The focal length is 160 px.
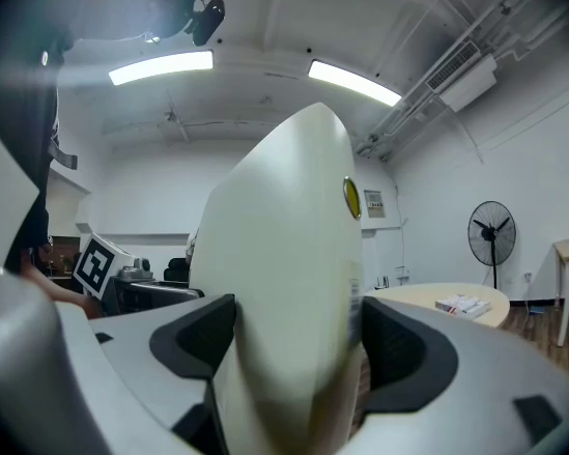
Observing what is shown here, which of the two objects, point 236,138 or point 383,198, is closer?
point 236,138

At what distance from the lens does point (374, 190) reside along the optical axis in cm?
276.0

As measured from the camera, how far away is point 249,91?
1753 millimetres

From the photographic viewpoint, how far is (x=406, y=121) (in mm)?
1875

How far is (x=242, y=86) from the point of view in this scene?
1665mm

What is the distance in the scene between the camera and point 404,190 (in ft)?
8.529

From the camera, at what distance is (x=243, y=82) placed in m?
1.605

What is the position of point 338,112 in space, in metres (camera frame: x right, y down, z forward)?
(0.862, -1.871, 2.092)

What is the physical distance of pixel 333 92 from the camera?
5.786 feet

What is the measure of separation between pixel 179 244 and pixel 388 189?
3938 mm

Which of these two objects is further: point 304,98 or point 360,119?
point 360,119

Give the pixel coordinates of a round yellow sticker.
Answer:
[351, 195]

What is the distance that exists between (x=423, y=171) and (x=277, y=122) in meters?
2.722

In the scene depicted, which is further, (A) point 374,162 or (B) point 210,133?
(A) point 374,162

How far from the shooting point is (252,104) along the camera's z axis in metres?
1.958

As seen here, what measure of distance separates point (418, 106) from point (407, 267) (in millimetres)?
2911

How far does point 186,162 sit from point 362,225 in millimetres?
3160

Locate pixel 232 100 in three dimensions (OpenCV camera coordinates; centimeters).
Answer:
(-78.5, -186.1, 184.9)
